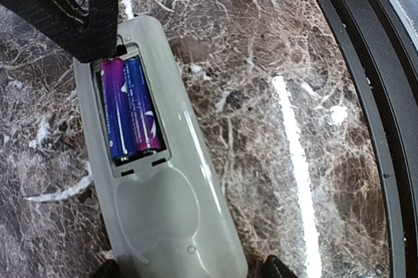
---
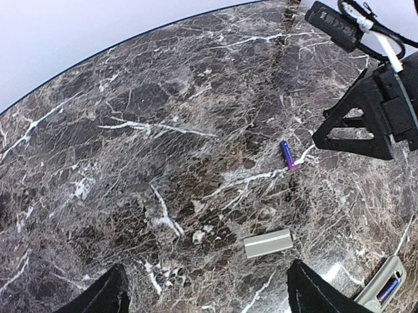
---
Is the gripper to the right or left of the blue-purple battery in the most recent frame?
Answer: left
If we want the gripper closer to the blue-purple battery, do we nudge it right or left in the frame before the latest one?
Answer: left
